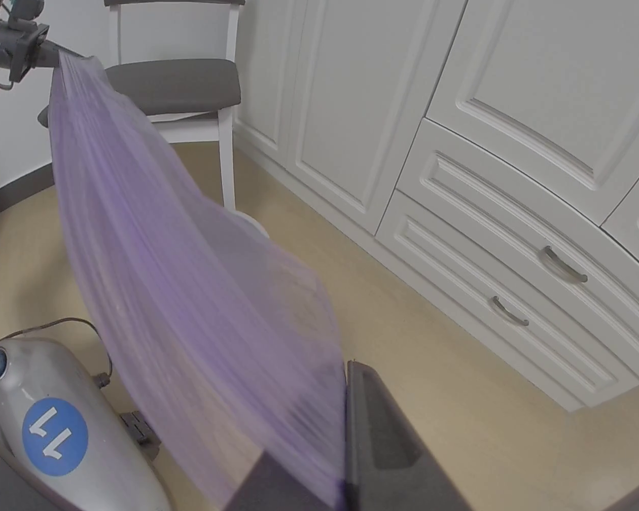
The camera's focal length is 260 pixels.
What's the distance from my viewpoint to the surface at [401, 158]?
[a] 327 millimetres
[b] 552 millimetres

b

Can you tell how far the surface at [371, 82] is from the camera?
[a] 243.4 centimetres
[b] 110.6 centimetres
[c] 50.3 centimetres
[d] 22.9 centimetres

c

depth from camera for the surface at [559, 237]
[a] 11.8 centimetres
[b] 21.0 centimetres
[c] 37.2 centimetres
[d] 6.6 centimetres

c

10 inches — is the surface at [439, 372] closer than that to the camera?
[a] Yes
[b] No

b

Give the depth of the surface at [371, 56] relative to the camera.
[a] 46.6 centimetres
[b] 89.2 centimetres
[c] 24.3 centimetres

a

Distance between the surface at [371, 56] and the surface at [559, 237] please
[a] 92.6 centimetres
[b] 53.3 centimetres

b

